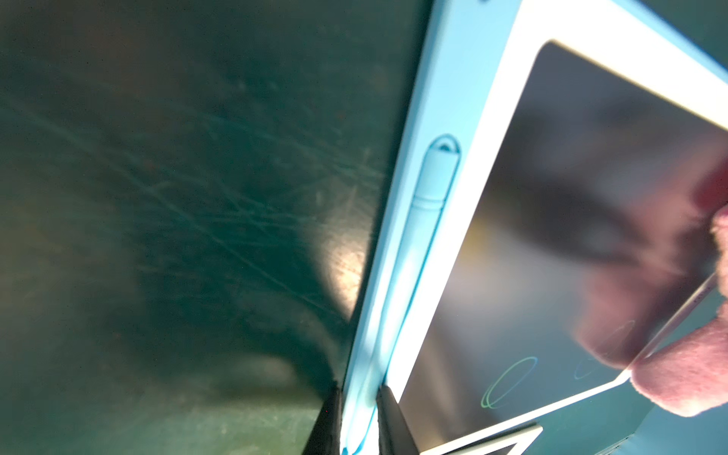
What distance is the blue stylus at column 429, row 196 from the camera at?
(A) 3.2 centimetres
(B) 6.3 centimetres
B
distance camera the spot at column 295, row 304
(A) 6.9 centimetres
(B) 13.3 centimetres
A
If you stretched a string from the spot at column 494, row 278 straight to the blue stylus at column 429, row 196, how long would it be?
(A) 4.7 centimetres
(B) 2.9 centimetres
A
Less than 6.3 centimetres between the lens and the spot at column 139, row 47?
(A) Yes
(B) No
A
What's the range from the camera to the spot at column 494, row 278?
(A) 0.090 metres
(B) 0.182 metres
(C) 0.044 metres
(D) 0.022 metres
A
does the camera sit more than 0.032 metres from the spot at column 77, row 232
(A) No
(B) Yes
B
